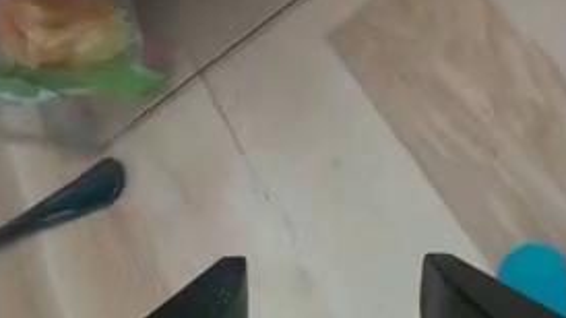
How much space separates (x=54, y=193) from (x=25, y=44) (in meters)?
0.064

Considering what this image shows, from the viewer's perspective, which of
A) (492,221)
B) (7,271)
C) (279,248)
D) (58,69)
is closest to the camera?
(492,221)

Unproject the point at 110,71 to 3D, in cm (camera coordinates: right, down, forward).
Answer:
(-6.0, -3.0, 23.3)

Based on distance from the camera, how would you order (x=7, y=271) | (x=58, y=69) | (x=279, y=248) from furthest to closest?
(x=7, y=271) > (x=58, y=69) > (x=279, y=248)

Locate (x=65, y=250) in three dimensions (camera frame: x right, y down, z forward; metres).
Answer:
(-0.080, 0.034, 0.246)

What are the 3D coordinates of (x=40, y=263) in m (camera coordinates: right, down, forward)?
(-0.091, 0.039, 0.251)

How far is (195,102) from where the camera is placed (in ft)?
0.784

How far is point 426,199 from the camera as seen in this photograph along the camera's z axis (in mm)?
187

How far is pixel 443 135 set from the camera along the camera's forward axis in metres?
0.191

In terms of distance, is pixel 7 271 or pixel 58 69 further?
pixel 7 271

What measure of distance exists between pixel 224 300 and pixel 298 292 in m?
0.114

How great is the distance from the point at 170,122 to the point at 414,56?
0.296 feet

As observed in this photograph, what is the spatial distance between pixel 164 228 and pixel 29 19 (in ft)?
0.270

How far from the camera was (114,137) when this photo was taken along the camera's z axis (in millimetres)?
251

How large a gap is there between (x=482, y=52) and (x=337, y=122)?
47 mm

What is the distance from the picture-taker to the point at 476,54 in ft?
0.636

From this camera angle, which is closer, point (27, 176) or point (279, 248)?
point (279, 248)

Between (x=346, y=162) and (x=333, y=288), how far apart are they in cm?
3.8

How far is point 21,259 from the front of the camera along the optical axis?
0.839 ft

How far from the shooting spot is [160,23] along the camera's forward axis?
24.5cm

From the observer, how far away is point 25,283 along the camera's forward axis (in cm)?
25.1

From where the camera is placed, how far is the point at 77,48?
22.7 cm
